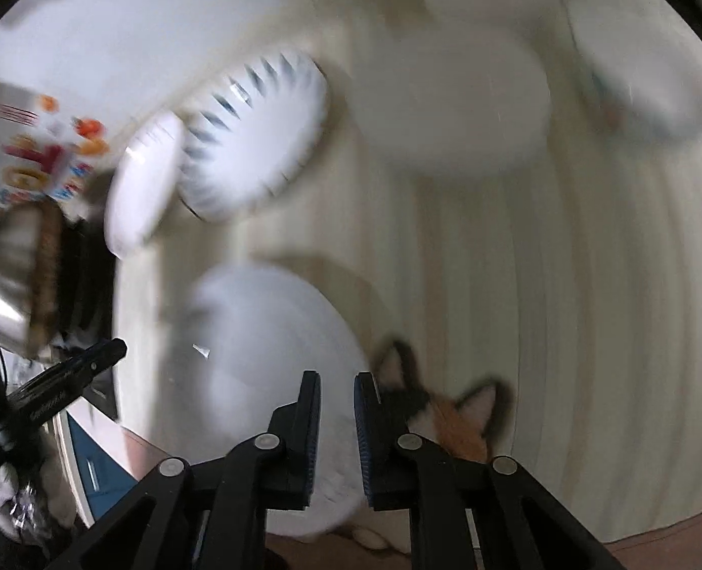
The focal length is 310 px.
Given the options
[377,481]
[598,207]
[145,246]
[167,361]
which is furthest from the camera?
[145,246]

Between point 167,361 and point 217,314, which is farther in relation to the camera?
point 167,361

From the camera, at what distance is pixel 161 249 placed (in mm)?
328

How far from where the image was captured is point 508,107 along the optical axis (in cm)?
18.0

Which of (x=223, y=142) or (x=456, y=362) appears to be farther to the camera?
(x=223, y=142)

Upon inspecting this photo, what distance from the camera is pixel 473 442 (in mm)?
165

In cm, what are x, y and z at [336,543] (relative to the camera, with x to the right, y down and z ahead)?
(-0.9, 20.6, 18.7)

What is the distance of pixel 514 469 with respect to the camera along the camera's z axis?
62 millimetres

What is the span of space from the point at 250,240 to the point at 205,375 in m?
0.131

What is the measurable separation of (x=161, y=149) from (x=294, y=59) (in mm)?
244

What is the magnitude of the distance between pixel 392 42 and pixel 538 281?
9.55 inches

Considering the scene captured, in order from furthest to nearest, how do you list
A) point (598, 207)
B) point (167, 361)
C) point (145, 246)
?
point (145, 246) → point (167, 361) → point (598, 207)

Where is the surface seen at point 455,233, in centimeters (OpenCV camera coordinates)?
(6.6, -3.3, 18.9)

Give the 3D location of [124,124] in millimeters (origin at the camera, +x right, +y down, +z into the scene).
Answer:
(-348, -260, 347)

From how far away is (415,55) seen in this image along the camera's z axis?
0.216 meters

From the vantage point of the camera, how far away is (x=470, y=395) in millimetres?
171

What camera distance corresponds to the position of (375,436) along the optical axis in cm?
8.0

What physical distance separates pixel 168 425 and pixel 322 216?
0.289 metres

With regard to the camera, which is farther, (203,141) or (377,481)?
(203,141)

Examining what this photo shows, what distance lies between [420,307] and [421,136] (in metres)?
0.123

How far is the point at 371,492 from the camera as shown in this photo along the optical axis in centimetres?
6.2

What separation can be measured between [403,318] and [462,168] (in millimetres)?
108

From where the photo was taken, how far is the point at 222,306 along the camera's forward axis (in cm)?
25.3
